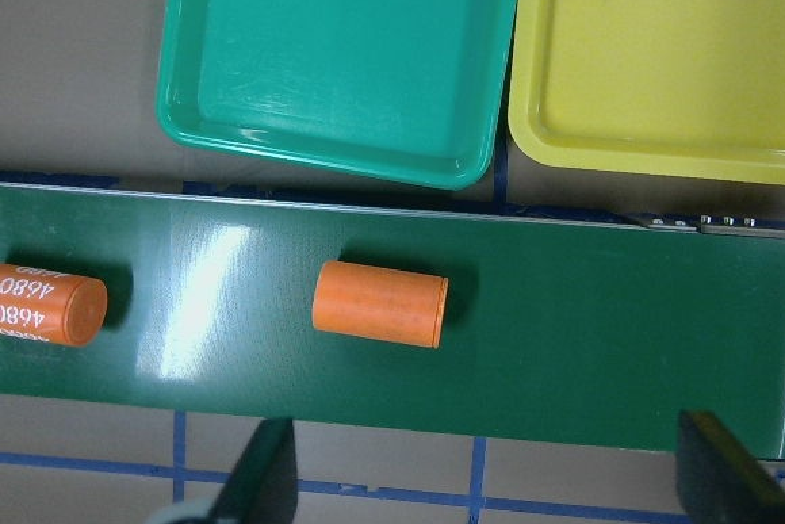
<question>Which half of the picture would contain the part of the yellow tray at x=690, y=39, right or left, after a flip that keeps the top and bottom edges where they are?</question>
<answer>left</answer>
<question>Which answer, left or right, is the true side of the gripper where the labelled orange cylinder at x=362, y=299 sits in the camera view?</question>
<answer>left</answer>
